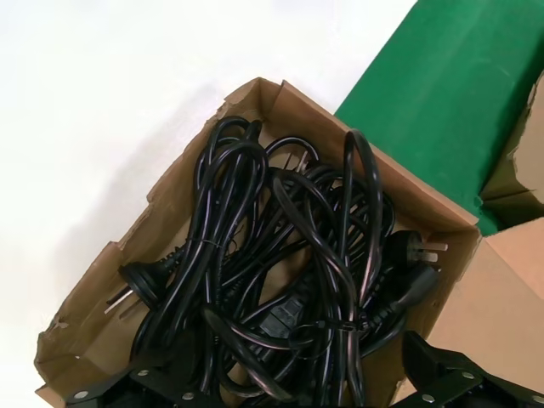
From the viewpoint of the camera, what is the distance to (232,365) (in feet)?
0.732

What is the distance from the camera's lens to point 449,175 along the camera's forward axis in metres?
0.304

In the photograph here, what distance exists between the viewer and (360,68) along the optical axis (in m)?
0.312

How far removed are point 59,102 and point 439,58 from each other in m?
0.347

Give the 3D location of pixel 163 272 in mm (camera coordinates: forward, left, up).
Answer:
(217, 72, -43)

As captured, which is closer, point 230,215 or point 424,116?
point 230,215

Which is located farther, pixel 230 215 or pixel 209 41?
pixel 209 41

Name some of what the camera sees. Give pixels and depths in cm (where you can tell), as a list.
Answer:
- box (154, 205): 21.6 cm
- cords (280, 290)

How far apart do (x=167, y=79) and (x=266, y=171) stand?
124 millimetres

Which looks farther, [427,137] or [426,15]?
[426,15]

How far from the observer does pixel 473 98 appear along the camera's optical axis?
327 millimetres

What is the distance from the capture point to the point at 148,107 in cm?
27.3

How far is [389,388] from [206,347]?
0.125 meters

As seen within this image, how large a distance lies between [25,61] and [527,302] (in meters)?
0.440

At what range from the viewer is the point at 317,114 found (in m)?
0.234

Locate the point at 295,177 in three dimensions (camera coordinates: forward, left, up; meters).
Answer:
(0.222, -0.014, 0.019)

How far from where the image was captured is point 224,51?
0.293m

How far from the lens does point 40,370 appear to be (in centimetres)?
17.9
